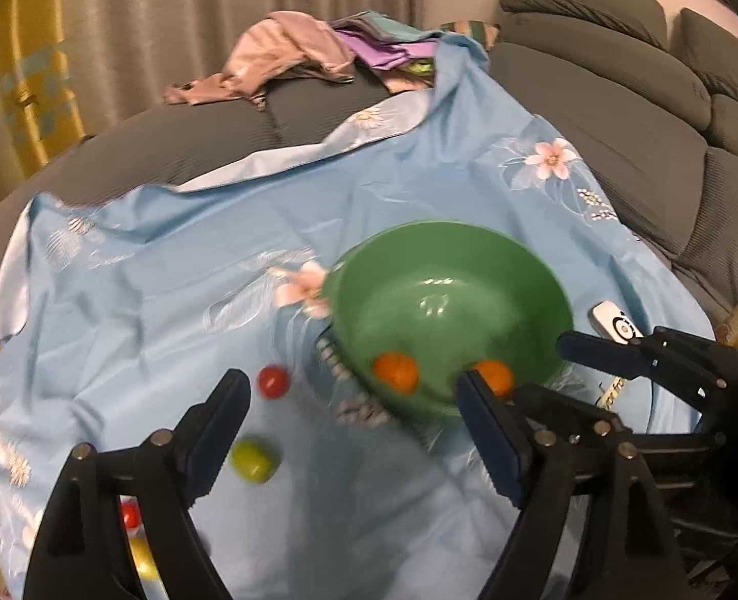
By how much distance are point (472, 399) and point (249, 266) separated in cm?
34.9

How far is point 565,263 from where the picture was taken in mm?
395

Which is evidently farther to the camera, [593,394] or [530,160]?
[530,160]

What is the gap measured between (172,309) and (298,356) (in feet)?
0.59

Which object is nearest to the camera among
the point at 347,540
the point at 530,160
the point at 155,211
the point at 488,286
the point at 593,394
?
the point at 347,540

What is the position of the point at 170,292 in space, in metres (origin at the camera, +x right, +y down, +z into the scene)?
(-0.257, -0.008, 0.347)

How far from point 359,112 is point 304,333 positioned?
458 mm

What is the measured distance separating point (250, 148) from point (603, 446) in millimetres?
614

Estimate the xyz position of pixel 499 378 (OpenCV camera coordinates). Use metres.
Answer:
(0.106, 0.064, 0.233)

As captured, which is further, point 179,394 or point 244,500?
point 179,394

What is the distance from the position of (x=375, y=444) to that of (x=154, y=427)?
0.22 metres

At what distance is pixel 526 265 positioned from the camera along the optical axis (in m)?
0.28

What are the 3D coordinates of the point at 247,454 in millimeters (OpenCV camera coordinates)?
(-92, 120, 206)

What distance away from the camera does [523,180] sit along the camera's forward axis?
21.50 inches

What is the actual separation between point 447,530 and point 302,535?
0.349 ft

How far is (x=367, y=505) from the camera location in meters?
0.19

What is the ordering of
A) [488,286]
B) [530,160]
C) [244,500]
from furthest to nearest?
1. [530,160]
2. [488,286]
3. [244,500]

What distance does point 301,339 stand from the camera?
28.1 centimetres

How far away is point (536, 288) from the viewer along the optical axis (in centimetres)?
27.9

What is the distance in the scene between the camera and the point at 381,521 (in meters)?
0.18

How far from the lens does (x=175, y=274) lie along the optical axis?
374 mm

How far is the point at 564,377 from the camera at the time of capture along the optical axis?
0.26 metres

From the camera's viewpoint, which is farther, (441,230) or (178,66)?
(178,66)
